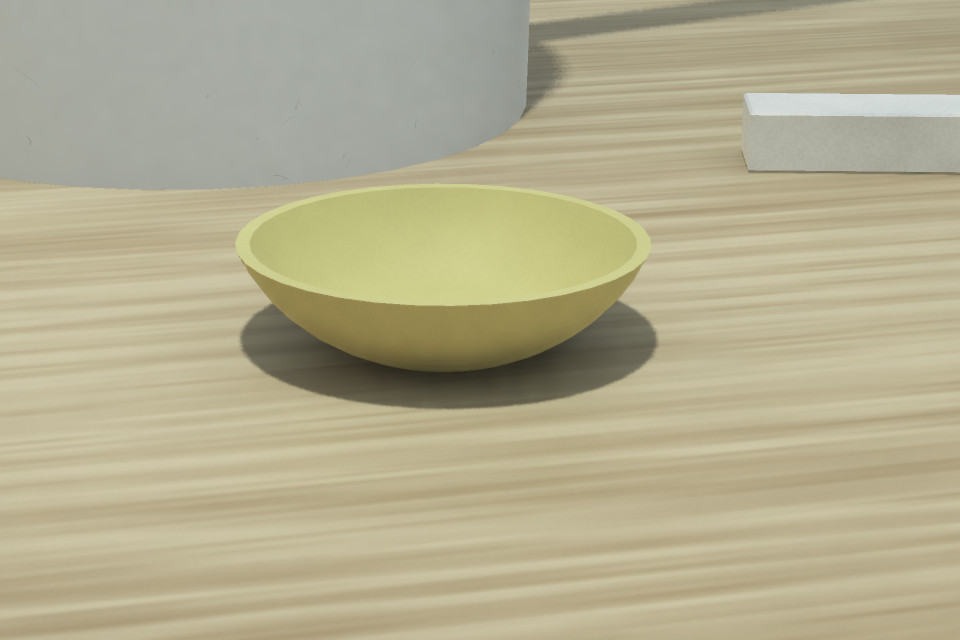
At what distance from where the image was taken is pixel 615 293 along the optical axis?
0.51 m

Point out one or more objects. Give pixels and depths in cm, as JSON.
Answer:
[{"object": "bowl", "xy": [443, 265], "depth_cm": 56.3}]

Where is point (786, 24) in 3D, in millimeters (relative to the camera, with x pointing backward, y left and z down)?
(-846, -104, -100)

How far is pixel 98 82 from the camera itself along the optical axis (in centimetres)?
63.9

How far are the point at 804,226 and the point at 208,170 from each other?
6.08 inches

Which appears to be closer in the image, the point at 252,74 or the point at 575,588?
the point at 575,588

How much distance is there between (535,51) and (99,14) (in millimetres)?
207

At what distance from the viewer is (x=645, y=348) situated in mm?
533

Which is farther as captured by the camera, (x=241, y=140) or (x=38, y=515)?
(x=241, y=140)

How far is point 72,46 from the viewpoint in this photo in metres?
0.64

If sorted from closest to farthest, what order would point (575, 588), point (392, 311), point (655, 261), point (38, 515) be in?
point (575, 588) < point (38, 515) < point (392, 311) < point (655, 261)

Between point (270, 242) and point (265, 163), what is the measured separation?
11.1 centimetres

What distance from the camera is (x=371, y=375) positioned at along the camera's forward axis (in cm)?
51.6

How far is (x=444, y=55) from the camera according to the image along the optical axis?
0.67 meters

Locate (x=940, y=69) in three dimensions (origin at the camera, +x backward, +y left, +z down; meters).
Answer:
(-0.784, -0.145, -0.079)

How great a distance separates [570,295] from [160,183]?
18.4 cm

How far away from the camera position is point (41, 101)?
0.65m

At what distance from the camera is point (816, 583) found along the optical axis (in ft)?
1.38
